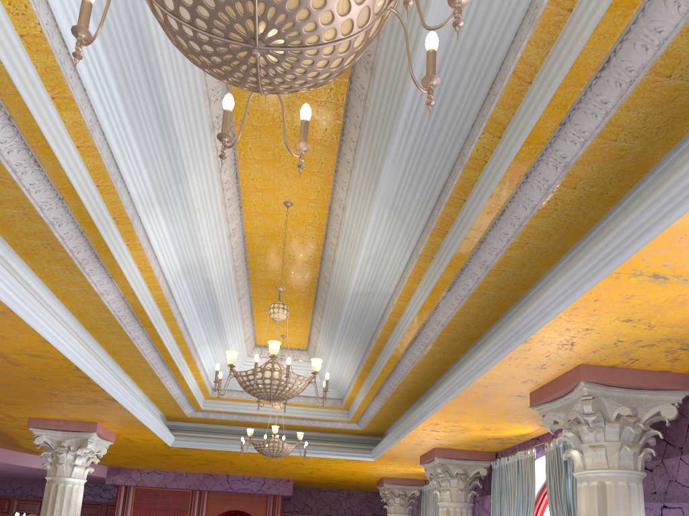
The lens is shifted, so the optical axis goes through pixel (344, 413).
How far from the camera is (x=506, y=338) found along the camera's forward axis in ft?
15.6

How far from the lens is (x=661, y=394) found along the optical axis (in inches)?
203

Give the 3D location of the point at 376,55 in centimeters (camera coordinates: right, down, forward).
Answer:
(21, -234, 377)

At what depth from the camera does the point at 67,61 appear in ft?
10.8

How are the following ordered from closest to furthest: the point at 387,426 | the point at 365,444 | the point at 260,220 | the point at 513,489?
the point at 260,220 < the point at 513,489 < the point at 387,426 < the point at 365,444

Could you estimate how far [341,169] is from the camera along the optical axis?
5.14 m

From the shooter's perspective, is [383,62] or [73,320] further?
[73,320]

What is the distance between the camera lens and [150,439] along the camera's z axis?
410 inches

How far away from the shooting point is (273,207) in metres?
5.95

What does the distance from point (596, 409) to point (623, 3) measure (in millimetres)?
3319

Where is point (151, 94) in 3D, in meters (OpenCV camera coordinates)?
(-1.29, -2.12, 3.84)

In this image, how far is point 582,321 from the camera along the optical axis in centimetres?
411

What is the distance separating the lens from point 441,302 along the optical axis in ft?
17.9

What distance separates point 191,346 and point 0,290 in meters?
3.91

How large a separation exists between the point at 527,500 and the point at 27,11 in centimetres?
748

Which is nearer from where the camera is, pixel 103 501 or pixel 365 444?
pixel 365 444

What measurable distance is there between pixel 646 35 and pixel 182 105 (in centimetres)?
294

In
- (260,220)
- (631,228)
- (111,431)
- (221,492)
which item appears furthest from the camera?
(221,492)

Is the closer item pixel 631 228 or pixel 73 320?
pixel 631 228

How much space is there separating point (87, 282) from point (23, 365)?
1468 mm

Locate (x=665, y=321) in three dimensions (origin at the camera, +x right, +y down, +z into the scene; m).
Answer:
(2.24, -0.64, 4.03)

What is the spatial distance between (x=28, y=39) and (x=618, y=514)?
17.5 feet

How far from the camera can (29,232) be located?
14.5 feet
